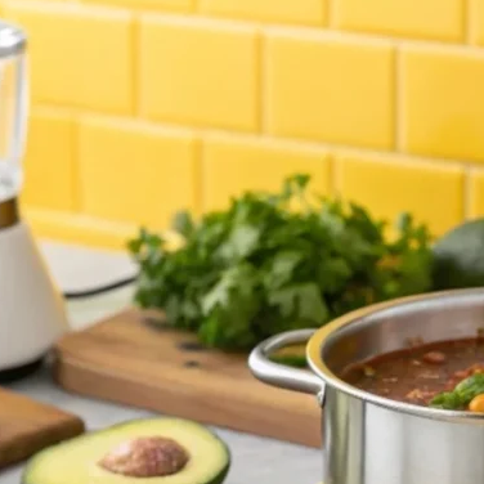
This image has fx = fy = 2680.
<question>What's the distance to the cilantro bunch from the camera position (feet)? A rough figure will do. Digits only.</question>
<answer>5</answer>
